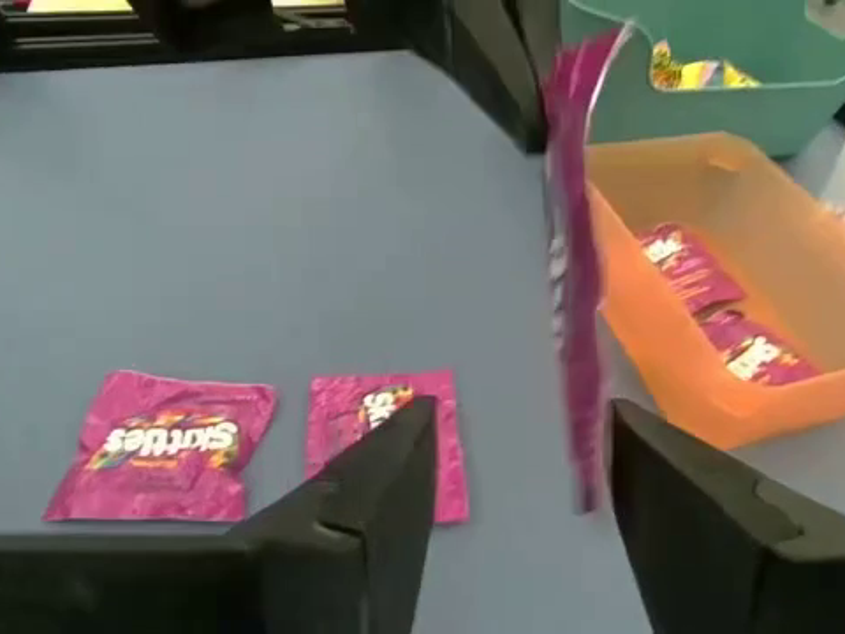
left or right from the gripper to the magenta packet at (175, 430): Left.
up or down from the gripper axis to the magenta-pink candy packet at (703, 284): Down.
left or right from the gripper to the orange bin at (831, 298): Right.
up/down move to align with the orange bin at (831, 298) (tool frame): Down: 4.6 cm.
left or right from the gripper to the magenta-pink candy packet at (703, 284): Right.
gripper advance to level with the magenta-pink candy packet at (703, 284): 24.4 cm.
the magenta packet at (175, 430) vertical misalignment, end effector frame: Down: 8.3 cm.
